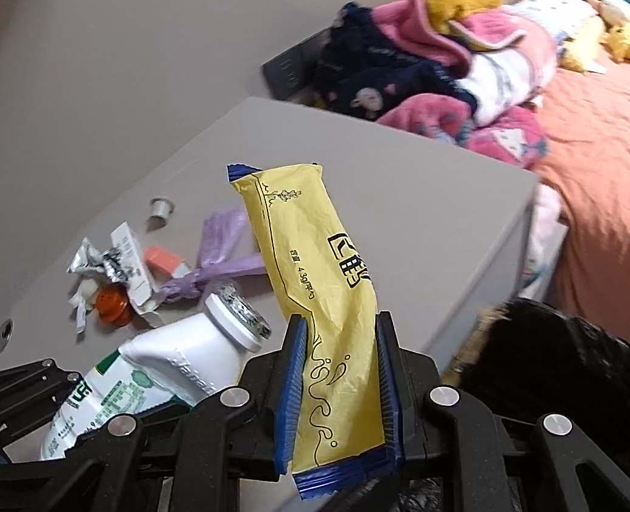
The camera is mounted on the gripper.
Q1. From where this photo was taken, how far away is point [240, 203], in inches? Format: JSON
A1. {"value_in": 16.3}

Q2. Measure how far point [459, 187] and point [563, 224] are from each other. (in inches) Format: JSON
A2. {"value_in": 17.5}

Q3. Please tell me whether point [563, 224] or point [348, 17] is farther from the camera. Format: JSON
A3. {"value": "point [563, 224]"}

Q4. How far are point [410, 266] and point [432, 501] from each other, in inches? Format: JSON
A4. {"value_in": 13.1}

